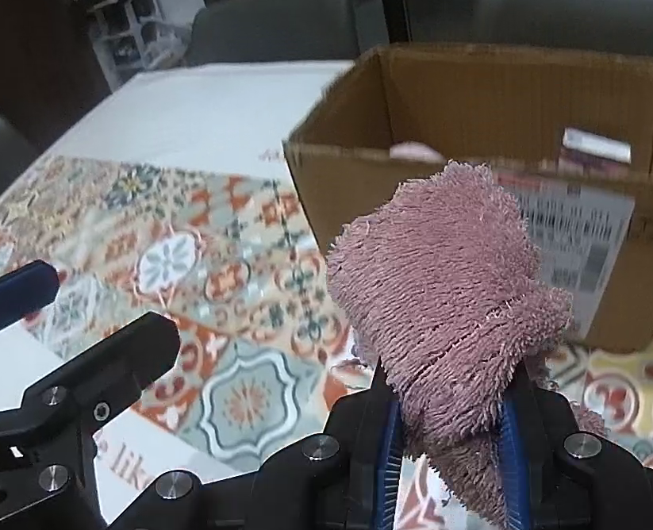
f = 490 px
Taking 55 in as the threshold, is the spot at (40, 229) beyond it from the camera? no
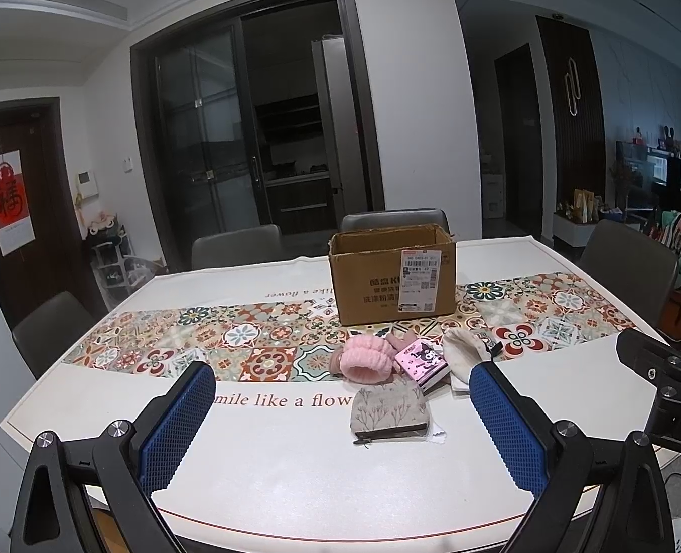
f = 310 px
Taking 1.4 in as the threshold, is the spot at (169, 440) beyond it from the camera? yes
